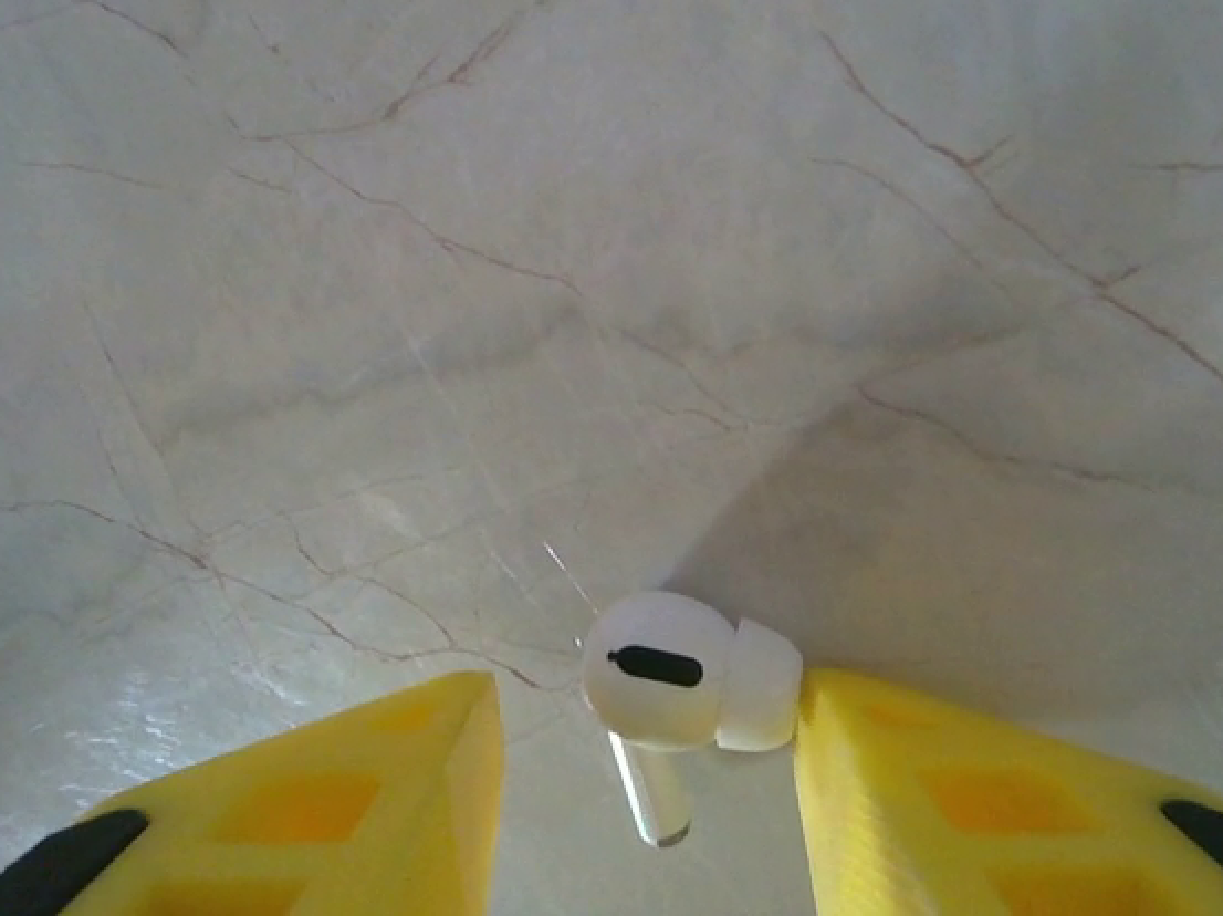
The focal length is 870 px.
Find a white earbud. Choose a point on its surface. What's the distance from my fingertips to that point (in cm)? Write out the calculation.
Where the fingertips would meet: at (644, 715), depth ≈ 9.3 cm
White earbud: at (677, 678), depth ≈ 8.3 cm
Ahead = object depth - fingertip depth = 8.3 - 9.3 = -1.0 cm
Right of the fingertips ≈ 0.3 cm
Down from the fingertips ≈ -0.7 cm
Distance = √(ahead² + right² + down²) = √((-1.0)² + 0.3² + (-0.7)²) = 1.3 cm
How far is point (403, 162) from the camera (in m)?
0.090
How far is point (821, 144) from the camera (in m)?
0.076
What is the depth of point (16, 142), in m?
0.107
